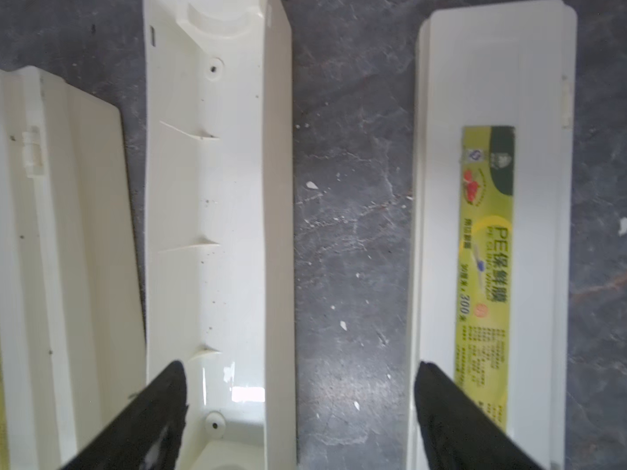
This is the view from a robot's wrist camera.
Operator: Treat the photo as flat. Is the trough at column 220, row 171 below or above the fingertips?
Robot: Above
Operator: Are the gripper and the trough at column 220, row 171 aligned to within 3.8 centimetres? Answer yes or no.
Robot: No
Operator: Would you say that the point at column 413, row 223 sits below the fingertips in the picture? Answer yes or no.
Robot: No
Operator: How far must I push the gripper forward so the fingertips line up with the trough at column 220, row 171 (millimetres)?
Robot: 180 millimetres
